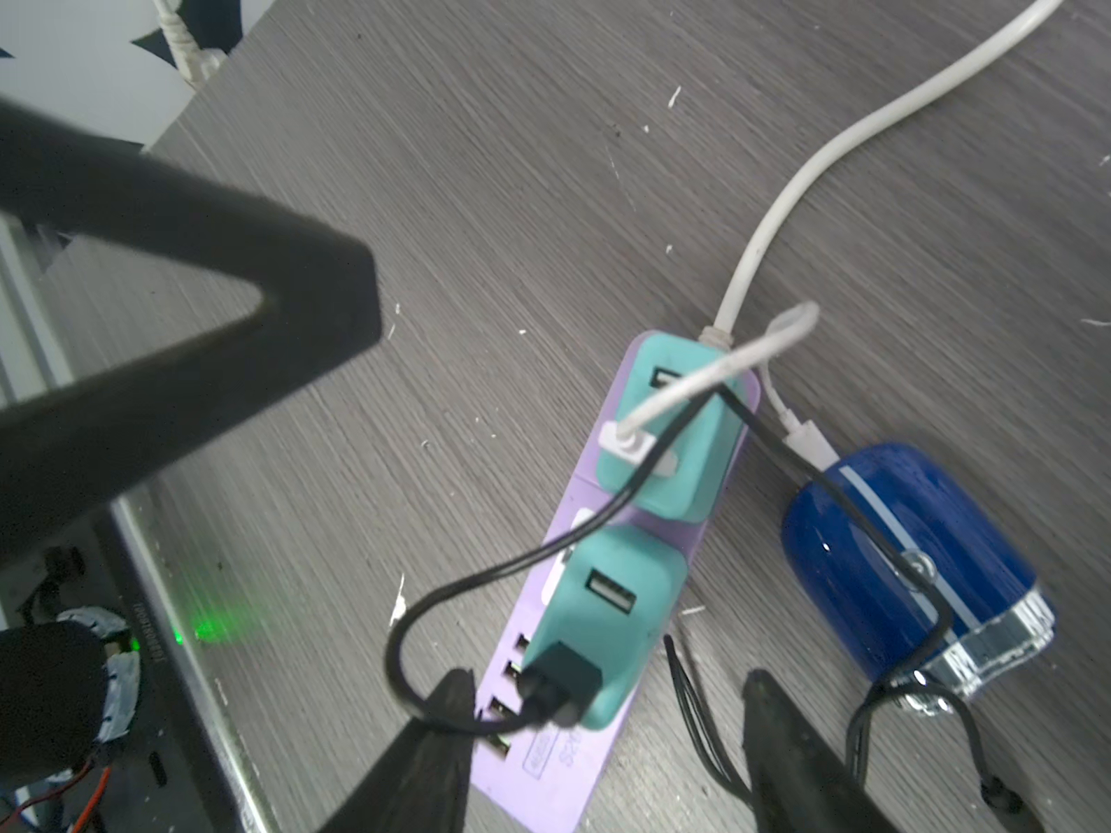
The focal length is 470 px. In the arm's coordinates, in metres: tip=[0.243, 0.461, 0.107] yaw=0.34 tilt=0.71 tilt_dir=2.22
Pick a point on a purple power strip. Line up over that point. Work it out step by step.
Purple power strip: at (550, 769)
Spot straight below the gripper: (638, 678)
Gap right in the picture: about -0.035 m
Gap up in the picture: about -0.035 m
Picture right, in the arm's axes = (cos(yaw), sin(yaw)) = (cos(0.34), sin(0.34)) = (0.943, 0.333)
Picture up, in the arm's axes = (-sin(yaw), cos(yaw)) = (-0.333, 0.943)
Move = gap right * picture right + gap up * picture up = -0.035 * (0.943, 0.333) + (-0.035) * (-0.333, 0.943) = (-0.021, -0.045) m
Goal = tip + move = (0.243, 0.461) + (-0.021, -0.045) = (0.222, 0.416) m
Length of the move = sqrt((-0.021)^2 + (-0.045)^2) = 0.050 m
Lined up already (within 0.02 m)? 0.050 >= 0.02, so no
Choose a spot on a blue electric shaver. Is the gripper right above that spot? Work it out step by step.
Blue electric shaver: at (913, 552)
Spot straight below the gripper: (638, 678)
Gap right in the picture: about 0.069 m
Gap up in the picture: about 0.023 m
Picture right, in the arm's axes = (cos(yaw), sin(yaw)) = (cos(0.34), sin(0.34)) = (0.943, 0.333)
Picture up, in the arm's axes = (-sin(yaw), cos(yaw)) = (-0.333, 0.943)
Move = gap right * picture right + gap up * picture up = 0.069 * (0.943, 0.333) + 0.023 * (-0.333, 0.943) = (0.057, 0.045) m
Goal = tip + move = (0.243, 0.461) + (0.057, 0.045) = (0.300, 0.506) m
Length of the move = sqrt(0.057^2 + 0.045^2) = 0.073 m
Lined up (within 0.02 m)? 0.073 >= 0.02, so no
